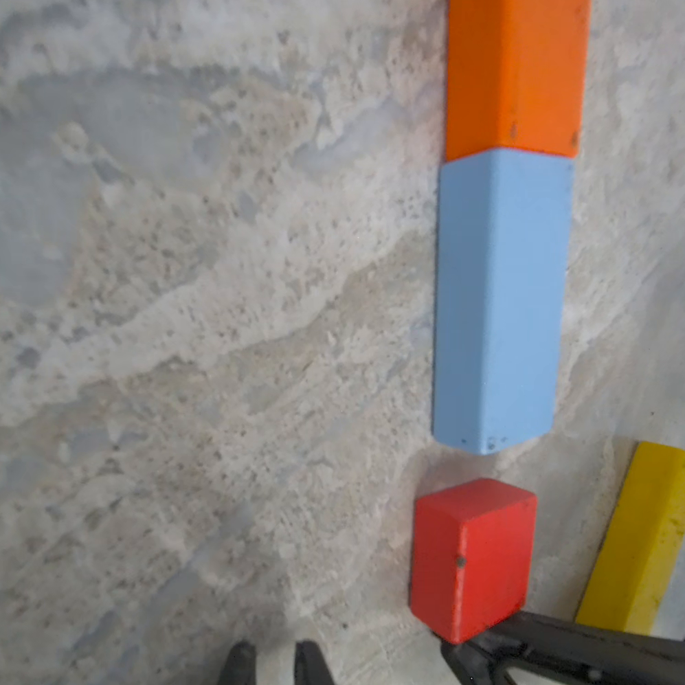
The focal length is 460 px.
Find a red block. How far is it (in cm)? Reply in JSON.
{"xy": [475, 520], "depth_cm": 10.7}
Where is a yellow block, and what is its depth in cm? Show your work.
Position in the image: (664, 480)
Edge pixels: (608, 528), (678, 553)
Size in pixels = sqrt((678 - 608)^2 + (553 - 528)^2) = 74 px
Physical size ≈ 2.9 cm
Distance from the camera = focal length * physical size / size in pixels = 460 * 2.9 / 74 = 18.0 cm
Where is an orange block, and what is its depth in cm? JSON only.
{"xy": [517, 51], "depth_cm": 8.9}
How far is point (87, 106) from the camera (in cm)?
6.6
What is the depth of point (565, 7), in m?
0.094
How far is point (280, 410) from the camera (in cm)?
9.2
